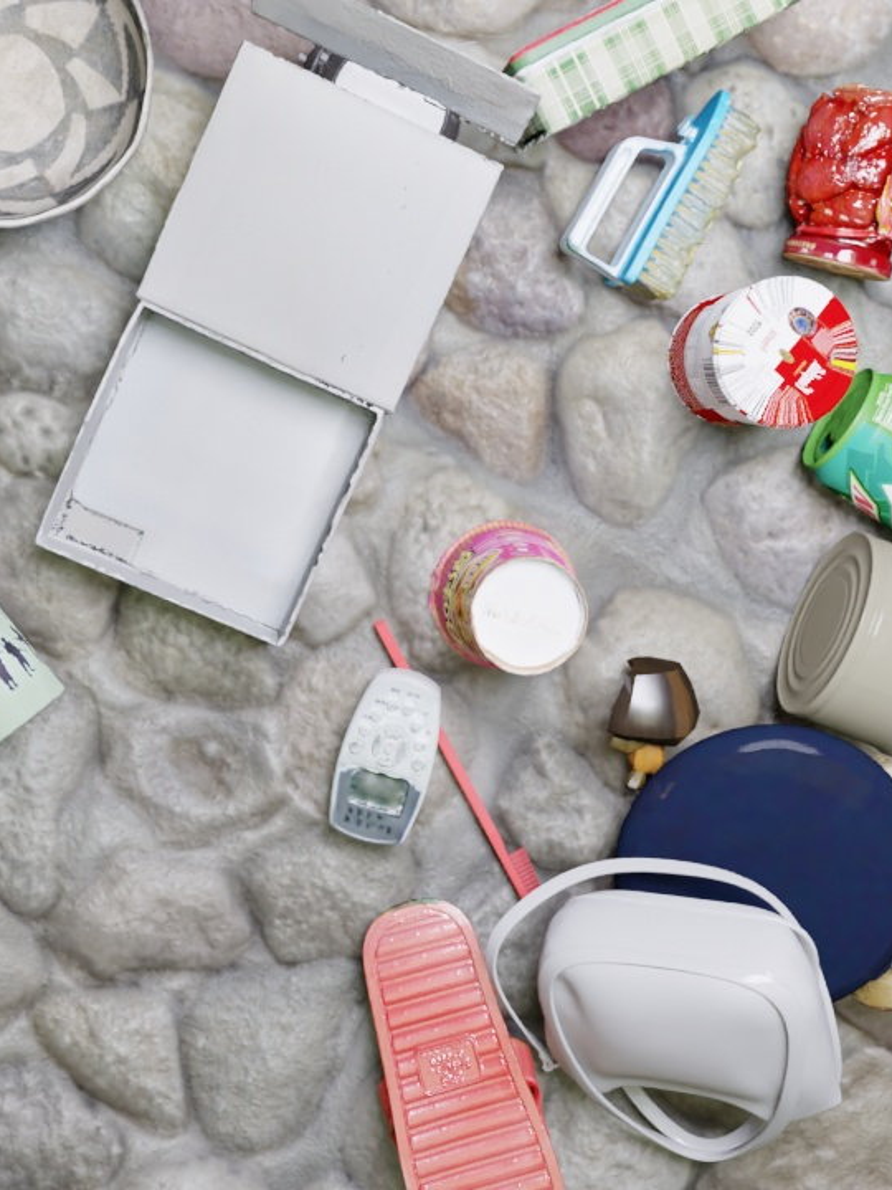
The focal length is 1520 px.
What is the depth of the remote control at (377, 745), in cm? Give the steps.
Edge pixels: (410, 669), (367, 843)
True size across the view ~ 11.4 cm
Size in pixels = sqrt((410 - 367)**2 + (843 - 669)**2) = 179 px
Distance from the camera = focal length * true size / size in pixels = 1520 * 11.4 / 179 = 96.8 cm
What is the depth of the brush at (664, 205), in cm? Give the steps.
Edge pixels: (722, 91), (616, 288)
True size across the view ~ 13.9 cm
Size in pixels = sqrt((722 - 616)**2 + (288 - 91)**2) = 224 px
Distance from the camera = focal length * true size / size in pixels = 1520 * 13.9 / 224 = 94.3 cm
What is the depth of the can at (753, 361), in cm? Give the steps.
Edge pixels: (669, 352), (859, 352)
True size across the view ~ 11.7 cm
Size in pixels = 859 - 669 = 190 px
Distance from the camera = focal length * true size / size in pixels = 1520 * 11.7 / 190 = 93.6 cm
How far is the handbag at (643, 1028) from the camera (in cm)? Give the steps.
Edge pixels: (501, 1008), (833, 1008)
True size across the view ~ 21.2 cm
Size in pixels = 833 - 501 = 332 px
Distance from the camera = focal length * true size / size in pixels = 1520 * 21.2 / 332 = 97.1 cm
